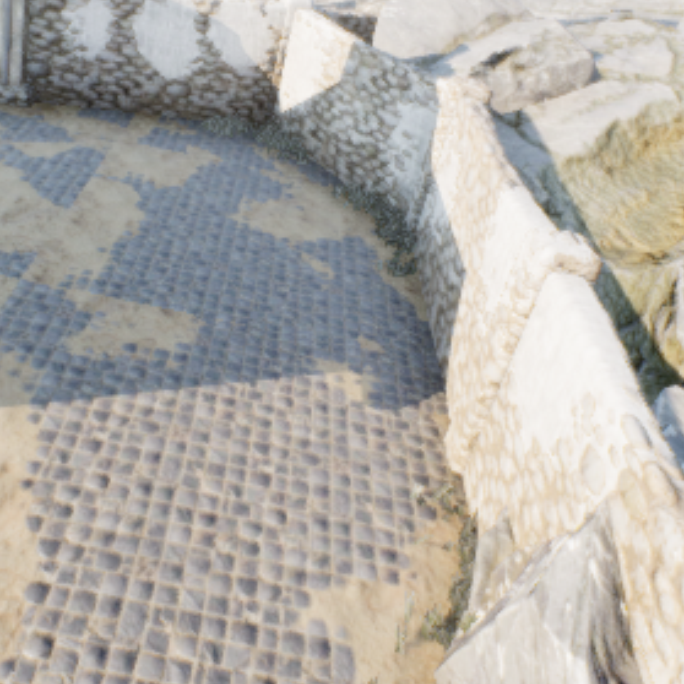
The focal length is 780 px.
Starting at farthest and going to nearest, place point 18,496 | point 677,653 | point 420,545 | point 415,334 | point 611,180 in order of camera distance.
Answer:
1. point 611,180
2. point 415,334
3. point 420,545
4. point 18,496
5. point 677,653

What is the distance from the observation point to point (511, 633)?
671cm

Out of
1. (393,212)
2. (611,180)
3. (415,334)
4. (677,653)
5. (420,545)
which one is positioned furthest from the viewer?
(393,212)

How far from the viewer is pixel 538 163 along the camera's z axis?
13.9m

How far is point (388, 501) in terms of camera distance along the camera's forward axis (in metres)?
9.63

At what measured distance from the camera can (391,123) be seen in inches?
628

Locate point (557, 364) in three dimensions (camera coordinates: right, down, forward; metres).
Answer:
(2.09, 0.17, 8.12)

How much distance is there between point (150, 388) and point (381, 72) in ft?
29.7

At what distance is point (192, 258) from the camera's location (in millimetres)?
13054

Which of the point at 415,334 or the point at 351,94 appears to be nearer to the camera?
the point at 415,334

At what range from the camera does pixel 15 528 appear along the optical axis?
25.9ft

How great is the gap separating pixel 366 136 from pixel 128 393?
8975 millimetres

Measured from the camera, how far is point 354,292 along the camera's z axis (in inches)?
530

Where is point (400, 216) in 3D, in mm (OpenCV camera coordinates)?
(1160, -2631, 16183)

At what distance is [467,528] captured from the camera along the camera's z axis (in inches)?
370

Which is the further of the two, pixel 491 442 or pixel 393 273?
pixel 393 273

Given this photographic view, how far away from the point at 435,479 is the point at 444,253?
4299mm

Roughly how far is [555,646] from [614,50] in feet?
53.4

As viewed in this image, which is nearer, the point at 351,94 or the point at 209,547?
the point at 209,547

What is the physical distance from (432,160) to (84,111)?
835 centimetres

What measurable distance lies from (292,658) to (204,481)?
7.35 ft

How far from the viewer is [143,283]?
1207cm

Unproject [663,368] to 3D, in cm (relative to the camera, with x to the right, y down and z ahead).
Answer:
(384, 26, 1012)
